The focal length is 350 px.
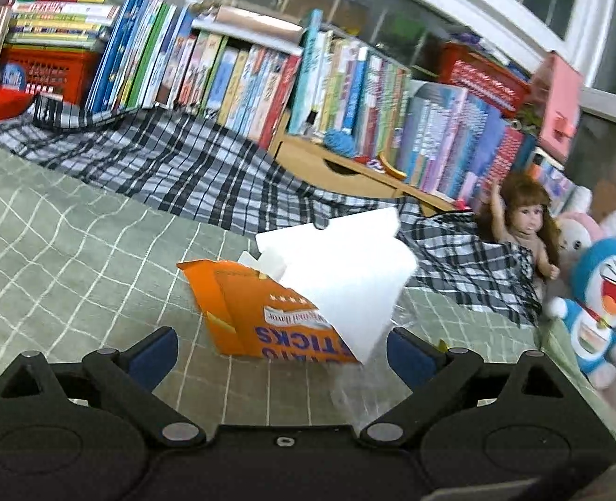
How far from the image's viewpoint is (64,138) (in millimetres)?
429

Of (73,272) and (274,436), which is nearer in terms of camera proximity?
(274,436)

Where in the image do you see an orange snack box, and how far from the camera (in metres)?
(250,311), 0.205 metres

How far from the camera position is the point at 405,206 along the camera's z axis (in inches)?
25.57

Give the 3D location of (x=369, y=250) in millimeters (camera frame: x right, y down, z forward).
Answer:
(47, 0, 264)

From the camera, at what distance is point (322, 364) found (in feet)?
0.894

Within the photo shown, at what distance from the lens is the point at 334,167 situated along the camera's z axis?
2.035 feet

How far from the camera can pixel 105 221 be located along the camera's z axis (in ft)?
0.935

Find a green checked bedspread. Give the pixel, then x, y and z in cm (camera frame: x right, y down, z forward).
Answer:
[30, 256], at (-22.7, 0.5, 22.0)

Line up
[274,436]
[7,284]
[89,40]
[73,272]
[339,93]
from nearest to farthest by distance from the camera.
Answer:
1. [274,436]
2. [7,284]
3. [73,272]
4. [89,40]
5. [339,93]

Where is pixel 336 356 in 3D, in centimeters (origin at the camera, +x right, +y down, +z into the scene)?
(1.7, 6.3, 20.1)

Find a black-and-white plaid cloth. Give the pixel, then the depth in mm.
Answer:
[175,170], 468 mm

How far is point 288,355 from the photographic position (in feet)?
0.709

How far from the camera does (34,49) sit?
402 mm

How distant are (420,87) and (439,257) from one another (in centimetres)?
32.9

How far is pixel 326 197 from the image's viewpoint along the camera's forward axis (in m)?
0.608

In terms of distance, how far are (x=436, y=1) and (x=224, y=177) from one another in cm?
64.4

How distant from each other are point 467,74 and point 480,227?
12.43 inches

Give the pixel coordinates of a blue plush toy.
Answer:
[604, 297]

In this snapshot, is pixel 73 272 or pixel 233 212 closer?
pixel 73 272

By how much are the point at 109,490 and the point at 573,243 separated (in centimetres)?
76.2
